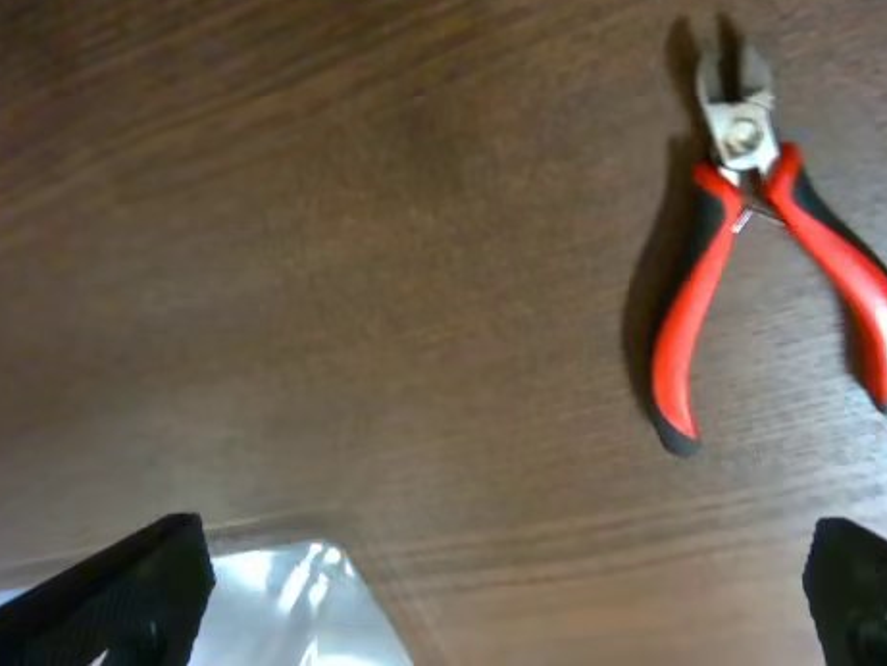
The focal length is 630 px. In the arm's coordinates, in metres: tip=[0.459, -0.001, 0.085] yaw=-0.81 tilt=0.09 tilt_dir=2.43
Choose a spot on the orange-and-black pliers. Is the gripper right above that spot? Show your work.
Orange-and-black pliers: at (751, 153)
Where the gripper would land: (531, 303)
Offset right in the image ≈ 0.051 m
Offset up in the image ≈ 0.045 m
Image right, in the arm's axes = (cos(yaw), sin(yaw)) = (cos(-0.81), sin(-0.81)) = (0.689, -0.724)
Image up, in the arm's axes = (-sin(yaw), cos(yaw)) = (0.724, 0.689)
Move = offset right * image right + offset up * image up = 0.051 * (0.689, -0.724) + 0.045 * (0.724, 0.689) = (0.068, -0.006) m
Target = tip + move = (0.459, -0.001) + (0.068, -0.006) = (0.527, -0.007) m
Distance to move = sqrt(0.068^2 + (-0.006)^2) = 0.068 m
Lined up (within 0.02 m)? 0.068 >= 0.02, so no
